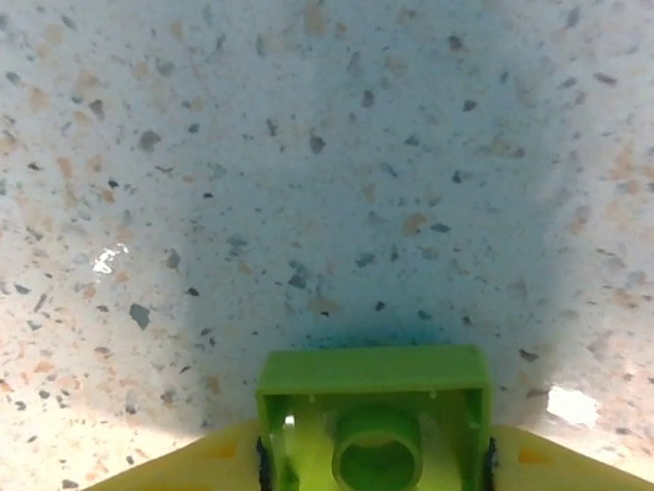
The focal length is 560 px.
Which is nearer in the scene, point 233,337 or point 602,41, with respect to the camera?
point 602,41

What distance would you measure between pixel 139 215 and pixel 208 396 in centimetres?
3.3

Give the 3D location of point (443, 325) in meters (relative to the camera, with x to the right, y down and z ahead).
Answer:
(0.019, 0.013, 0.089)

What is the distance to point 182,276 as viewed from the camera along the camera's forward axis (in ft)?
0.296

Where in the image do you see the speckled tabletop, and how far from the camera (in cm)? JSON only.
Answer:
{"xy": [344, 122], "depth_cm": 7.9}

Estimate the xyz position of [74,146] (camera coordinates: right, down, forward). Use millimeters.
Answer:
(-36, -14, 84)

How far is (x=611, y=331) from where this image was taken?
8.6cm

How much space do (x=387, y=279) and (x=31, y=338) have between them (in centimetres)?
6.0

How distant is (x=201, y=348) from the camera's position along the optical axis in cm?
9.4

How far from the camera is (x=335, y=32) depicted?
2.97 inches

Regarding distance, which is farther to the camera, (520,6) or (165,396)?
(165,396)

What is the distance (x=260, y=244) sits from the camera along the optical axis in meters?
0.087

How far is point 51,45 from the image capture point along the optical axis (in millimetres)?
80

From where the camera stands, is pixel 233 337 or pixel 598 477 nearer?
pixel 598 477

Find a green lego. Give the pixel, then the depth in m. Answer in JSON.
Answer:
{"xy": [373, 389], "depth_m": 0.075}

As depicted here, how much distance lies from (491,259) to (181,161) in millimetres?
48

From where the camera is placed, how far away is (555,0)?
71 millimetres

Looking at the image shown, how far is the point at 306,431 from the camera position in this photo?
83 millimetres

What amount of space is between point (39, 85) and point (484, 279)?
70mm
